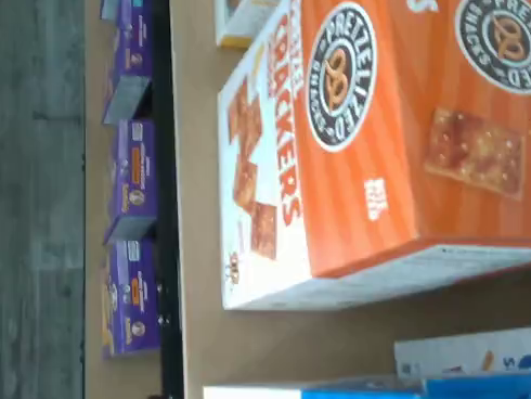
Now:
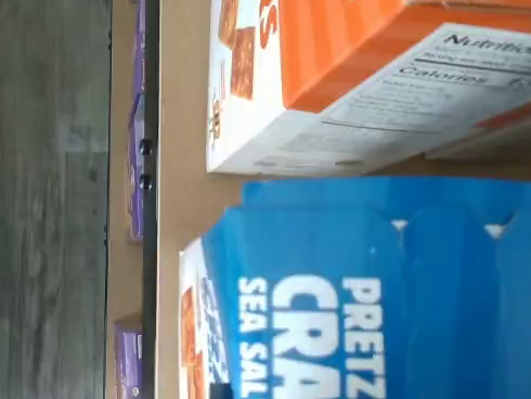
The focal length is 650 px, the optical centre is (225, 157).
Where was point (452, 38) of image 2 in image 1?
[442, 250]
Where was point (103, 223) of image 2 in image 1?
[78, 340]
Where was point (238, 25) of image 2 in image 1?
[257, 199]
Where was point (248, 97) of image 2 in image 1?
[271, 257]
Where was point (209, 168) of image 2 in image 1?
[226, 306]
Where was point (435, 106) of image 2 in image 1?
[423, 276]
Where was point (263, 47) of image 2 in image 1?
[287, 224]
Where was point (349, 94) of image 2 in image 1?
[364, 272]
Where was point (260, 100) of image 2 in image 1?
[284, 262]
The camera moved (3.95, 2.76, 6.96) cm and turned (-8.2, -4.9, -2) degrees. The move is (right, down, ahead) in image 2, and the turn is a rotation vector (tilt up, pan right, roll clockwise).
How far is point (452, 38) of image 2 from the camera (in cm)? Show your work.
Match in image 1: (442, 250)
Lens distortion: small
Corrected for the turn = (442, 250) rotated by (8.2, 4.9, 2) degrees = (501, 166)
Parallax in y = 166 - 38 = 128 px
Pixels from centre = 166 - 157 = 9 px
Depth = (focal length * move down - pixels from centre * move ahead) / parallax = (650 * 2.76 - 9 * 6.96) / 128 = (1794 - 62.64) / 128 = 1731.36 / 128 = 13.5 cm
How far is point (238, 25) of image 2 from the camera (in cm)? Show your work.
Match in image 1: (257, 199)
Lens distortion: small
Corrected for the turn = (257, 199) rotated by (8.2, 4.9, 2) degrees = (313, 108)
Parallax in y = 108 - 25 = 83 px
Pixels from centre = 108 - 157 = -49 px
Depth = (focal length * move down - pixels from centre * move ahead) / parallax = (650 * 2.76 - (-49) * 6.96) / 83 = (1794 - (-341.04)) / 83 = 2135.04 / 83 = 25.7 cm
